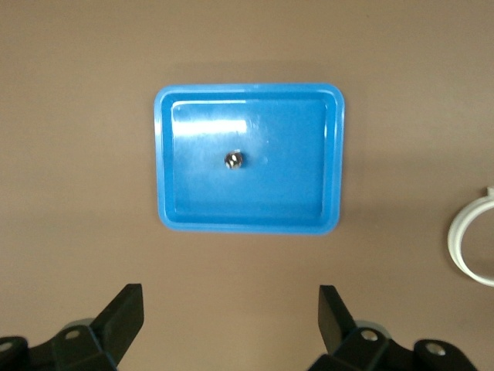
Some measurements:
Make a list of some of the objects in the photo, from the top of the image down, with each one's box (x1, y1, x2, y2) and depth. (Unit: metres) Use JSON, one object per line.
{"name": "blue plastic tray", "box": [154, 83, 344, 234], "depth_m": 0.514}
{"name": "shiny metal ball", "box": [225, 150, 243, 169], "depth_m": 0.513}
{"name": "white plastic ring", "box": [448, 187, 494, 287], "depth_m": 0.527}

